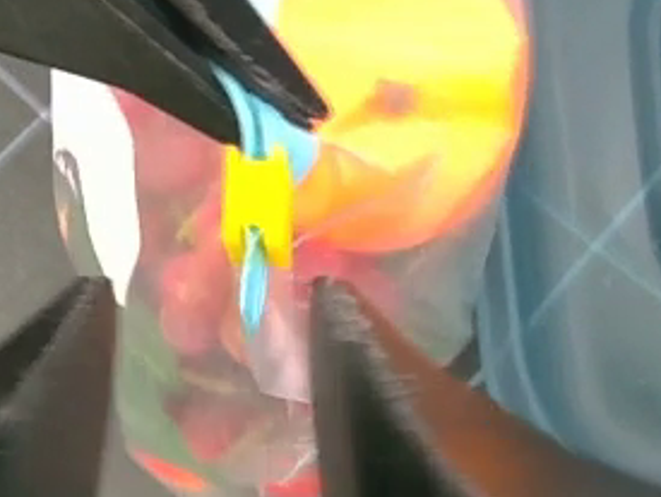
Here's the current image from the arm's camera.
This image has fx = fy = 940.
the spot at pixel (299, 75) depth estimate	14.2 cm.
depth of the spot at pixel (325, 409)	12.8 cm.
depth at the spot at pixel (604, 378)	36.9 cm.
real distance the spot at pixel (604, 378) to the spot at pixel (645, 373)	1.5 cm.
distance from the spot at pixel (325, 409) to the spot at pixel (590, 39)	32.1 cm.
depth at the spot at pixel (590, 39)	40.9 cm.
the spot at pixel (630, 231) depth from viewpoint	38.4 cm.
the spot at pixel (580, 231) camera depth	38.6 cm.
